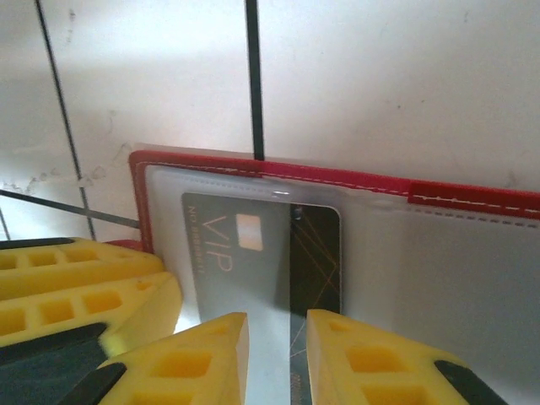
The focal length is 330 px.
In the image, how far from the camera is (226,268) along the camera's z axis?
0.11 m

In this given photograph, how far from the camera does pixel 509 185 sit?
0.235 feet

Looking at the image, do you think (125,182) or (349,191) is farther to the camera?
(125,182)

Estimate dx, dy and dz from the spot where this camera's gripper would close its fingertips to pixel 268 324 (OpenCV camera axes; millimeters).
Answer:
(-2, 4, 15)

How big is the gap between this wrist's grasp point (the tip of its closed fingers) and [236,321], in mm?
16

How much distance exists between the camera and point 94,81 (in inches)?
5.06

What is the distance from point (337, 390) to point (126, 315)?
66mm

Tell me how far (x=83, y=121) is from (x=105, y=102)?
0.062ft

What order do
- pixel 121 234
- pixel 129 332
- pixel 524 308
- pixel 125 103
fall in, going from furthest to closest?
pixel 121 234, pixel 125 103, pixel 129 332, pixel 524 308

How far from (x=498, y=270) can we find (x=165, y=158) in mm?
105

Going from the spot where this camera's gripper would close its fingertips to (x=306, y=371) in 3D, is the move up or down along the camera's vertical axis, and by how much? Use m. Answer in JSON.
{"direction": "down", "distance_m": 0.018}

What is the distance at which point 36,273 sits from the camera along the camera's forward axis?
0.10 m

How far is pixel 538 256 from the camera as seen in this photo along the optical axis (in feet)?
0.23

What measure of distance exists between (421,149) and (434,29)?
2.5 centimetres

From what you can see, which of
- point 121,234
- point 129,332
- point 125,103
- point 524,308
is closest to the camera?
point 524,308

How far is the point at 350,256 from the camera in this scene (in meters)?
0.09

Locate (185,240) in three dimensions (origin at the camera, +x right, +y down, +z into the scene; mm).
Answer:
(-30, 12, 119)

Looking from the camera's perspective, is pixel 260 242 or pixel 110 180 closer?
pixel 260 242

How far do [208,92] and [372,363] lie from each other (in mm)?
87

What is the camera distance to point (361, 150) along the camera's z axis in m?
0.09

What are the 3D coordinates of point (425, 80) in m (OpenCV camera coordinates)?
(0.035, -0.028, 0.074)

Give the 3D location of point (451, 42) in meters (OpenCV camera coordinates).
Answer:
(0.038, -0.034, 0.069)

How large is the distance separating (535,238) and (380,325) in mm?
43

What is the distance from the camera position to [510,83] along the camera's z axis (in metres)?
0.07

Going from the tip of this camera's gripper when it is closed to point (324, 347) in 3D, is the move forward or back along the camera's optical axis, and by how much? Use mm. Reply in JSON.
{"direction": "back", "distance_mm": 24}

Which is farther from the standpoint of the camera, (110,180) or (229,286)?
(110,180)

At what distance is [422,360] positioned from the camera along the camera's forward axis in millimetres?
62
